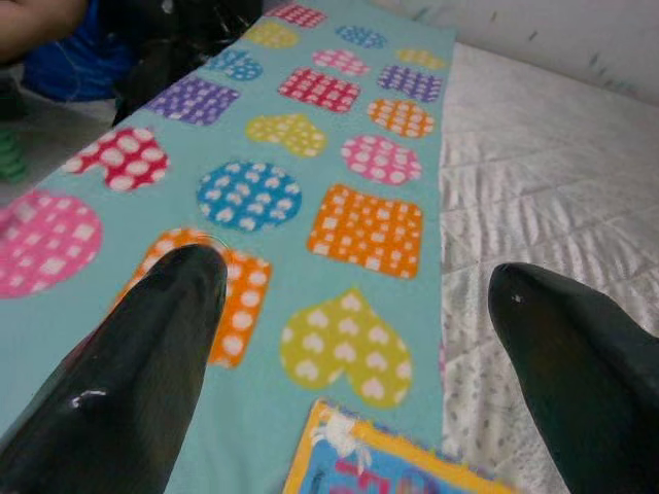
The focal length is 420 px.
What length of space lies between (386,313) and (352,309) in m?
0.037

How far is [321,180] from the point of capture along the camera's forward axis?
1.885 feet

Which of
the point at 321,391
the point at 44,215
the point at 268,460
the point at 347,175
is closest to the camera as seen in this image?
the point at 268,460

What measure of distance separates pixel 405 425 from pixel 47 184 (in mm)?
445

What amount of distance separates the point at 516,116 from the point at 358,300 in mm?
665

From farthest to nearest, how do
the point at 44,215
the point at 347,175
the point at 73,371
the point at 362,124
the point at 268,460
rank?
the point at 362,124
the point at 347,175
the point at 44,215
the point at 268,460
the point at 73,371

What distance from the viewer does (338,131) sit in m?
0.677

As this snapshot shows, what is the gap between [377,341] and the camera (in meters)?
0.412

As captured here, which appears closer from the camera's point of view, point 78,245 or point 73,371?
point 73,371

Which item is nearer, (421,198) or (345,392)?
(345,392)

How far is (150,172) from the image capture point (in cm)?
51.0

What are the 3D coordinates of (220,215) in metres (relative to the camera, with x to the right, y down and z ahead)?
(-0.130, -0.036, 0.487)

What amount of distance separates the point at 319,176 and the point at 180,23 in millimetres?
659

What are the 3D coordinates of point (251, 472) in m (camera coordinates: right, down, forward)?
(-0.059, 0.163, 0.302)

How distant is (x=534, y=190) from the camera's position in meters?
0.690

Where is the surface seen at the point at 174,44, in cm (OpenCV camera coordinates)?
(-33.4, -42.7, 87.9)

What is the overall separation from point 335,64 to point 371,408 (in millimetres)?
709

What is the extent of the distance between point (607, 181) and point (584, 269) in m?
0.306

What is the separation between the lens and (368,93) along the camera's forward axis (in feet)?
2.617

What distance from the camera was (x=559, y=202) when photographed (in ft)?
2.235

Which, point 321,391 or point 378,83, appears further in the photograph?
point 378,83

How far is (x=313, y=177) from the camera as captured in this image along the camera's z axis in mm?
576

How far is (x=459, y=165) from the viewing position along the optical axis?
0.690 metres
